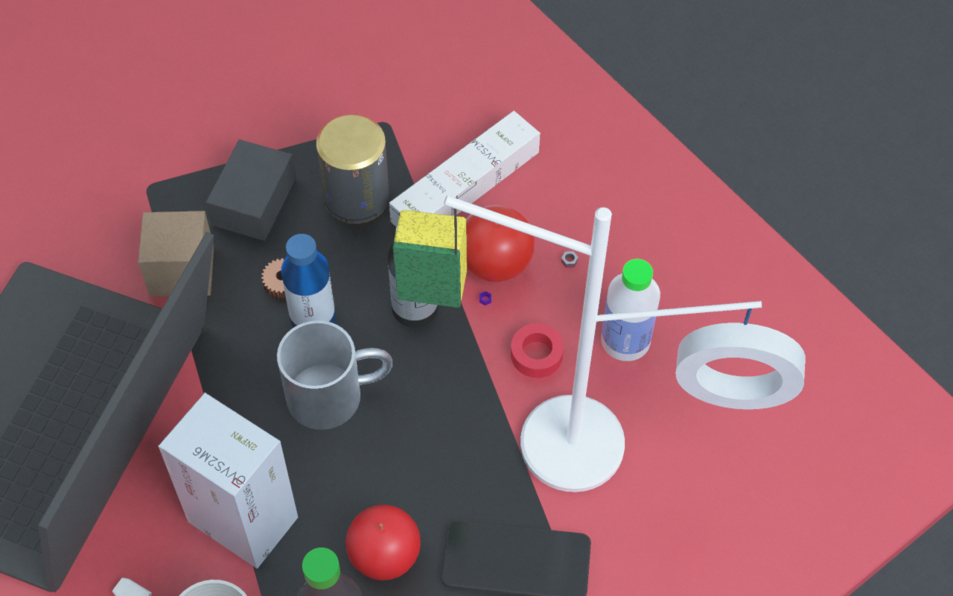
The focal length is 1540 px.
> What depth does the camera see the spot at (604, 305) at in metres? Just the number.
1.67
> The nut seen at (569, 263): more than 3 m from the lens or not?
no
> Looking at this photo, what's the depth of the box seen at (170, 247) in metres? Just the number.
1.62
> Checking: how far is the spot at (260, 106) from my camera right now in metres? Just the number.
1.81
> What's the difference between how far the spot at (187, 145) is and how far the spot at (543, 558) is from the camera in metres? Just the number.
0.27
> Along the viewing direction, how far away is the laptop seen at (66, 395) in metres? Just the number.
1.59
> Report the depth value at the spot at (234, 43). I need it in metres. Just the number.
1.86
